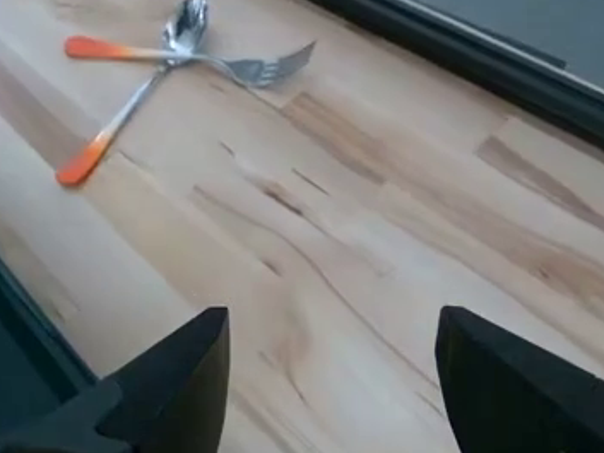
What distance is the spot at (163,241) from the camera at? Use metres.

0.322 m.

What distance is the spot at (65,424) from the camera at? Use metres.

0.063 m.

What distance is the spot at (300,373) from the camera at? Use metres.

0.272 m.

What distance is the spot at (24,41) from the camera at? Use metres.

0.440 m.

